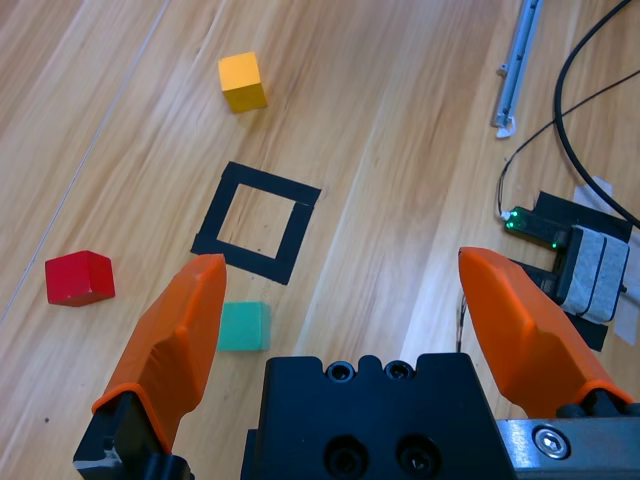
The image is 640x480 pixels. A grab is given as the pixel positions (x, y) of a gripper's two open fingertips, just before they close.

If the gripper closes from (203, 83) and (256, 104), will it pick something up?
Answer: No

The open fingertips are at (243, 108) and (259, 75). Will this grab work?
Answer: No

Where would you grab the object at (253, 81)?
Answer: [[218, 96], [273, 83]]

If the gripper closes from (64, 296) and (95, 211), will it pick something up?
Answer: No

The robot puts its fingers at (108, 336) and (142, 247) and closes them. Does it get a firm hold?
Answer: No

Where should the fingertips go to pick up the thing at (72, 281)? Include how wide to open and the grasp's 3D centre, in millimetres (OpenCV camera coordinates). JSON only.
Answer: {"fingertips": [[82, 245], [89, 321]], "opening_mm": 77, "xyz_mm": [-225, 38, 377]}

